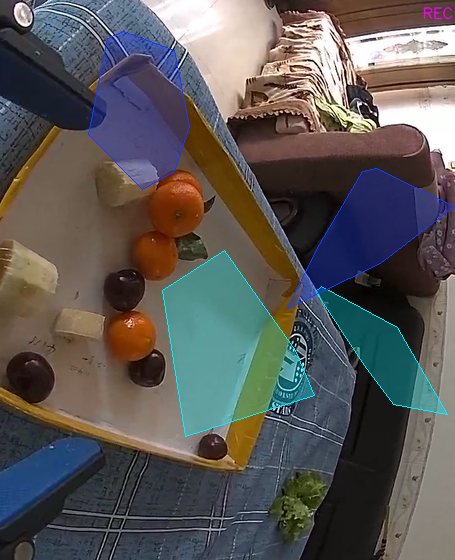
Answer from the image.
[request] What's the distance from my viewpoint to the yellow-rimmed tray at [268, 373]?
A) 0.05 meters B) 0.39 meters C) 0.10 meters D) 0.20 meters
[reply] B)
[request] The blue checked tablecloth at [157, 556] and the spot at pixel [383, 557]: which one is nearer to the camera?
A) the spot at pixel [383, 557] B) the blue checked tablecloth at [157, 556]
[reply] B)
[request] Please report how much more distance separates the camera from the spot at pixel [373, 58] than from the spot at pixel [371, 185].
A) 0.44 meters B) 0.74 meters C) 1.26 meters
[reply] C)
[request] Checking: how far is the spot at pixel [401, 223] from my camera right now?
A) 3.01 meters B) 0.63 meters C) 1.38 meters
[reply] C)
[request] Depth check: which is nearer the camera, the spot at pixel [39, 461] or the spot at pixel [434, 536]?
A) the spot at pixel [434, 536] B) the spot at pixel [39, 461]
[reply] B)
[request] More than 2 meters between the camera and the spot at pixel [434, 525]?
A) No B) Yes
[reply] A)
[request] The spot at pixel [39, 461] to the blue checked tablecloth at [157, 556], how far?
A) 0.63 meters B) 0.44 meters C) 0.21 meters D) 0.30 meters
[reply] D)
